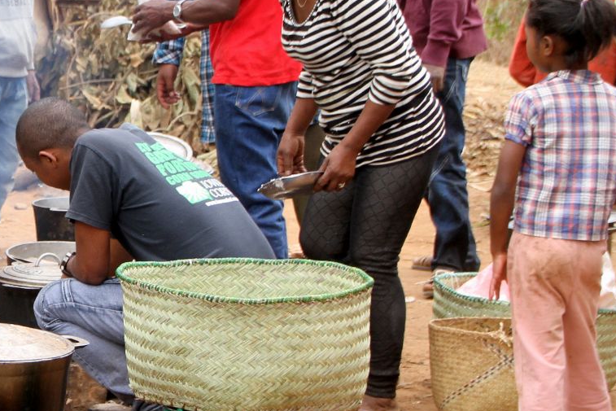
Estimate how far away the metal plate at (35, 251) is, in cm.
463.7
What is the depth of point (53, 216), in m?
5.074
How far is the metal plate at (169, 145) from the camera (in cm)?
462.1
